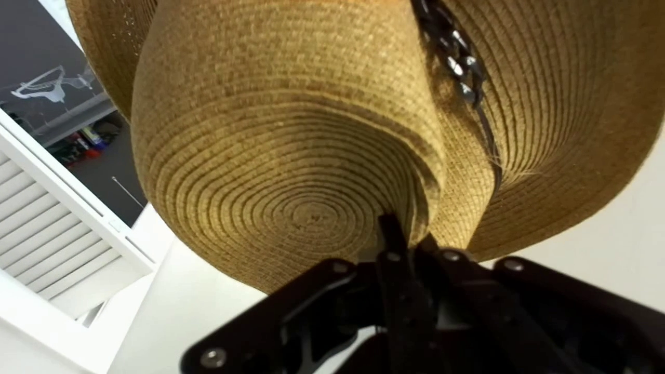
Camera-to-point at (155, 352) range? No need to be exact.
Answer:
42 in.
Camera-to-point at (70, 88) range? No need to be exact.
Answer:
72 in.
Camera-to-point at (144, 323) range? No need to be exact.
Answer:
45 in.
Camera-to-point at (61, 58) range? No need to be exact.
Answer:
70 in.
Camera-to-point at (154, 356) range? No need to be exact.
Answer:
41 in.
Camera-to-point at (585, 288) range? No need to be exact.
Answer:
4 in.
